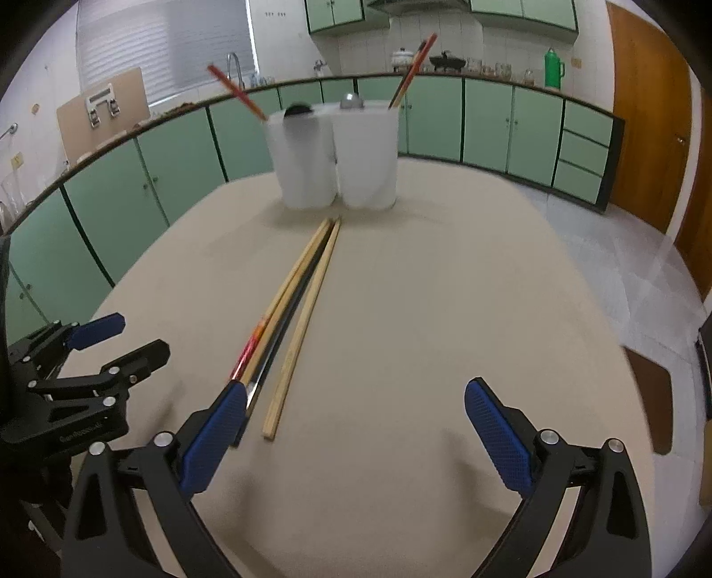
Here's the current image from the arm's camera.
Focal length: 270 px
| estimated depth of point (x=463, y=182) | 347 millimeters |
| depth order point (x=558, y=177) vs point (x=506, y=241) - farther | point (x=558, y=177) |
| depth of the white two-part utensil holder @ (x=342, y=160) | 270 millimeters |
